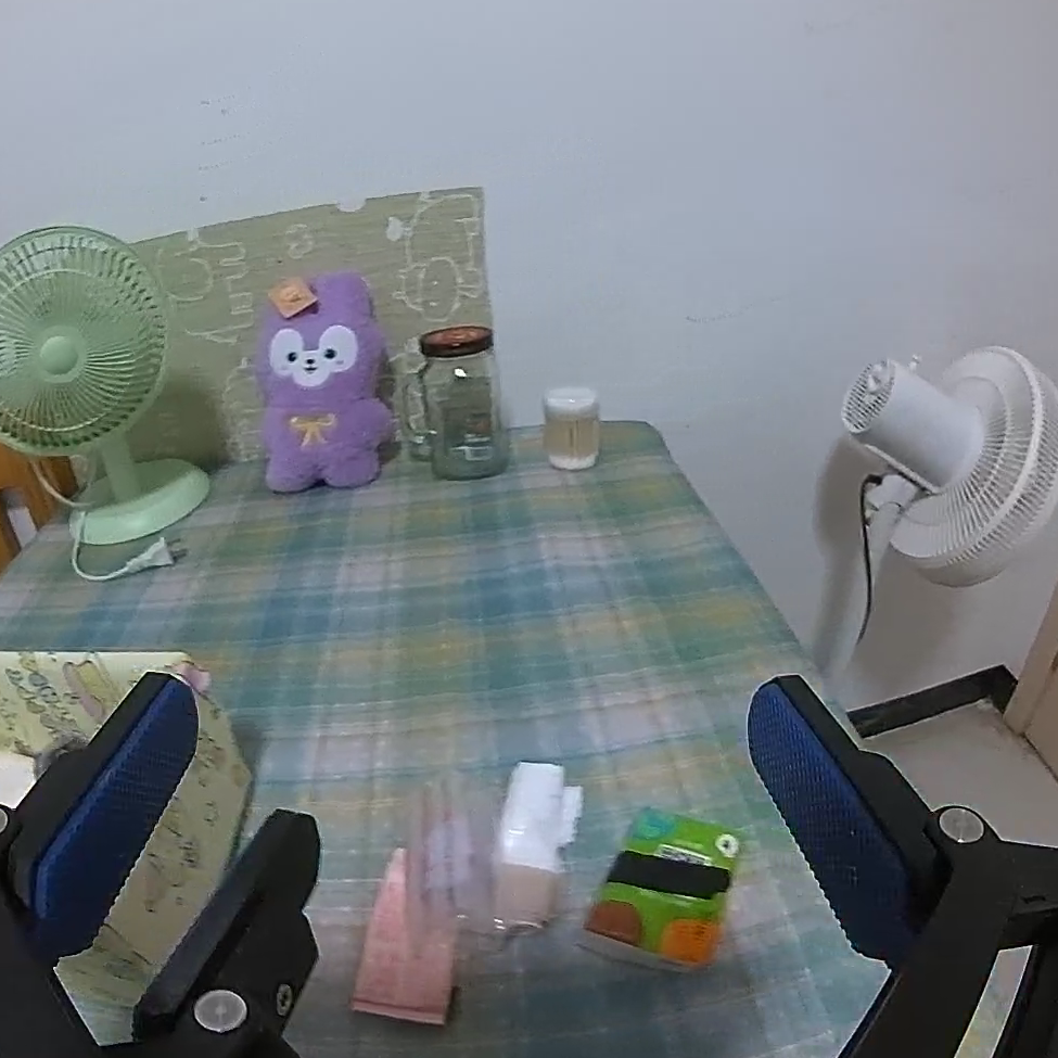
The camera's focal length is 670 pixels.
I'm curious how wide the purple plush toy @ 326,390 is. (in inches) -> Approximately 5.0 in.
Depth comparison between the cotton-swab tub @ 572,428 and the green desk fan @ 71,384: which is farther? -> The cotton-swab tub is further away.
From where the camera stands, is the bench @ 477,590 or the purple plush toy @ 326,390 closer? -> The closer one is the bench.
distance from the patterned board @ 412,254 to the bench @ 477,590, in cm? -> That's roughly 38.2 cm.
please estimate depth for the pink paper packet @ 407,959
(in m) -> The depth is 0.233 m.
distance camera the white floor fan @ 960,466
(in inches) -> Around 23.2 in.
